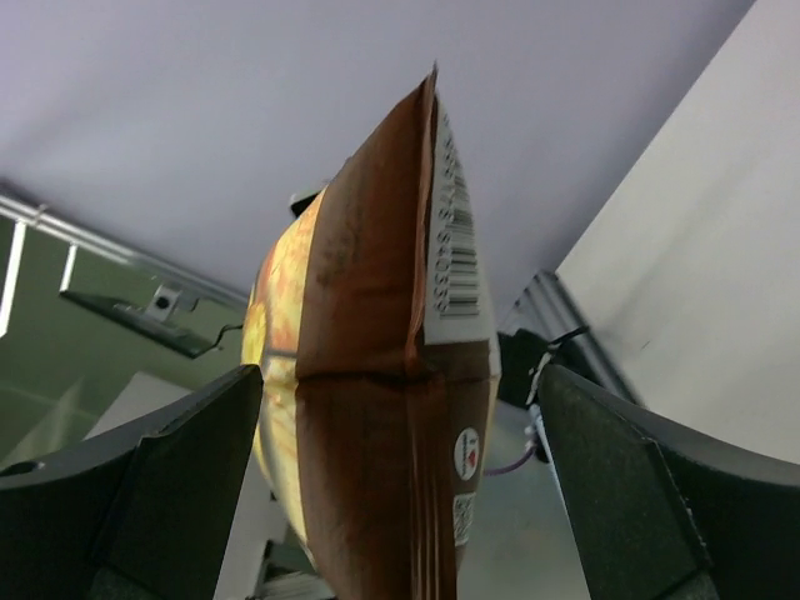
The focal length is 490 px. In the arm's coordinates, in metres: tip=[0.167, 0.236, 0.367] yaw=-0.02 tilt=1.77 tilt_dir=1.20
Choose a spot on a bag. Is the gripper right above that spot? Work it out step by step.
Bag: at (370, 338)
Where the gripper would land: right of the picture
Error right in the picture ≈ 0.015 m (as if seen from straight overhead; perspective puts the point's pixel left of the landing spot)
Error up in the picture ≈ -0.019 m
Picture right, in the arm's axes = (cos(yaw), sin(yaw)) = (cos(-0.02), sin(-0.02)) = (1.000, -0.020)
Picture up, in the arm's axes = (-sin(yaw), cos(yaw)) = (0.020, 1.000)
Move = error right × picture right + error up × picture up = 0.015 × (1.000, -0.020) + (-0.019) × (0.020, 1.000) = (0.015, -0.019) m
New position = tip + move = (0.167, 0.236) + (0.015, -0.019) = (0.182, 0.217) m
Length of the move = √(0.015² + (-0.019)²) = 0.024 m
Lined up (within 0.02 m)? 0.024 ≥ 0.02, so no
